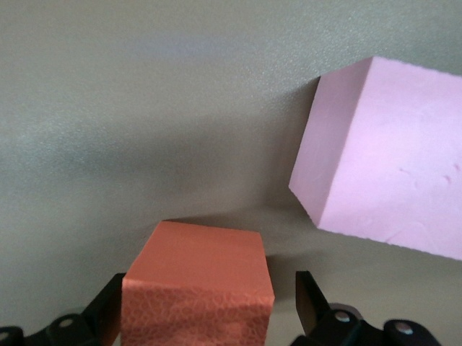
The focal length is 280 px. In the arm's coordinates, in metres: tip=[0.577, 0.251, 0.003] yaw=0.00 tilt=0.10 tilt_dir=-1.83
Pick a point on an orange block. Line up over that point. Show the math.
Orange block: at (195, 269)
Going straight down, the gripper lands at: (215, 267)
Gap right in the picture ≈ -0.004 m
Gap up in the picture ≈ 0.028 m
Picture right, in the arm's axes = (cos(yaw), sin(yaw)) = (cos(0.00), sin(0.00)) = (1.000, 0.000)
Picture up, in the arm's axes = (-sin(yaw), cos(yaw)) = (0.000, 1.000)
Move = gap right × picture right + gap up × picture up = -0.004 × (1.000, 0.000) + 0.028 × (0.000, 1.000) = (-0.004, 0.028) m
New position = tip + move = (0.577, 0.251) + (-0.004, 0.028) = (0.573, 0.279) m
Length of the move = √((-0.004)² + 0.028²) = 0.028 m
Lined up before moving (within 0.02 m)? 0.028 ≥ 0.02, so no
